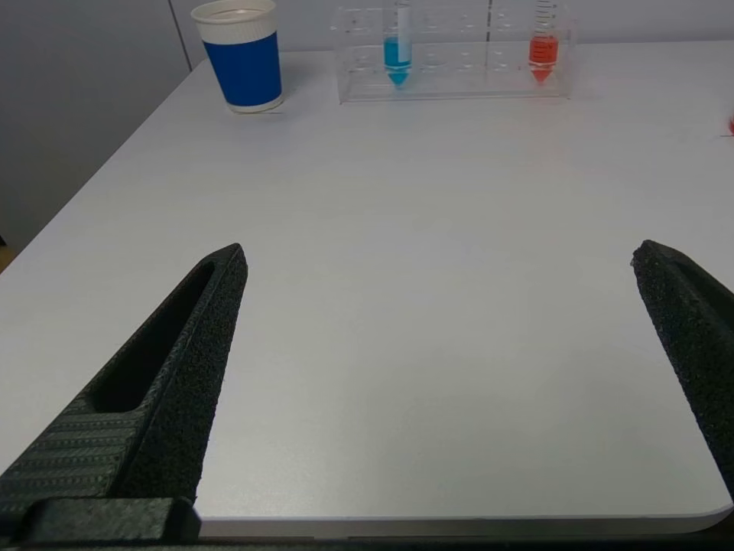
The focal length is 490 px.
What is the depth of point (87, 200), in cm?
39.2
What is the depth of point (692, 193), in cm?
37.3
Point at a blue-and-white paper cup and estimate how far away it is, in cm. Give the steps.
Pixel: (250, 83)
Edges: (209, 58), (277, 53)
Apparent span = √((277 − 209)² + (58 − 53)²) = 68 px
Actual span ≈ 6.3 cm
Distance = focal length × actual span / apparent span = 490 × 6.3 / 68 = 45.4 cm
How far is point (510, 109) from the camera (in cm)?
49.5
